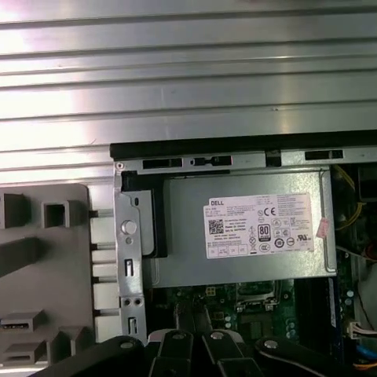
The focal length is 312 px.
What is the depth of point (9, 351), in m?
0.345
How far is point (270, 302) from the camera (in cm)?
35.7
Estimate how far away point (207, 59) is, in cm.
38.7
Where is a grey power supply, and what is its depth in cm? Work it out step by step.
Position in the image: (252, 228)
Opposite edges: (233, 175), (240, 282)
Size in pixels = sqrt((240 - 233)^2 + (282 - 175)^2) = 107 px
Actual size: about 7.6 cm
Depth = focal length * actual size / size in pixels = 312 * 7.6 / 107 = 22.2 cm
